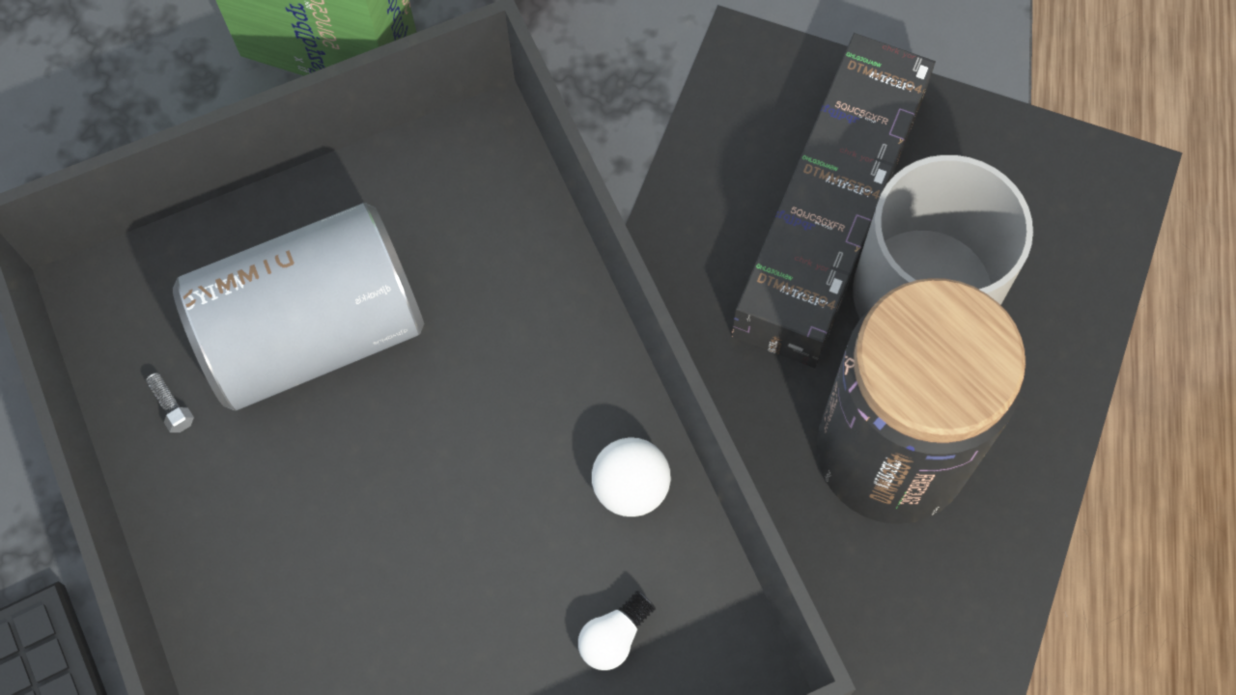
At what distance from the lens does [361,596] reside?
80.8 centimetres

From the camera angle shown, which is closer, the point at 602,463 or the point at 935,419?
the point at 935,419

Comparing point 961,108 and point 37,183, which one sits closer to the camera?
point 37,183

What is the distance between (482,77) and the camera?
89.6 centimetres

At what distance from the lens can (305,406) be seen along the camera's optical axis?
33.24 inches

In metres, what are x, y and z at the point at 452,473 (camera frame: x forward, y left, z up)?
(0.830, 0.086, -0.066)

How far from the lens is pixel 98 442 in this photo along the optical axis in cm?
83.9

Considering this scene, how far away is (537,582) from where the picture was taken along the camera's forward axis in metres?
0.809

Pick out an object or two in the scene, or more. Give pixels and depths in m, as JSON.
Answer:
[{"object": "box", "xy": [831, 201], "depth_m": 0.842}, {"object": "can", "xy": [297, 307], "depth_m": 0.788}]

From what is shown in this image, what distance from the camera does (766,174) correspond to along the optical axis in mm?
893

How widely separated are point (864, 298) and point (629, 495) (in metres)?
0.166

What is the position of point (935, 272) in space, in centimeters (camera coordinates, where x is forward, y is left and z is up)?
(86.6, -17.2, 4.1)

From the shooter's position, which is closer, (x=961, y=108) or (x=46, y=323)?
(x=46, y=323)

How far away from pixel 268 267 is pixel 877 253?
0.302m

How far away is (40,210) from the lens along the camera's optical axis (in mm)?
828

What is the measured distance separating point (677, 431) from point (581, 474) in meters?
0.055

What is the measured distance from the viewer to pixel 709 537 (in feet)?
2.679

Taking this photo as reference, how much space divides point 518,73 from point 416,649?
1.053 ft
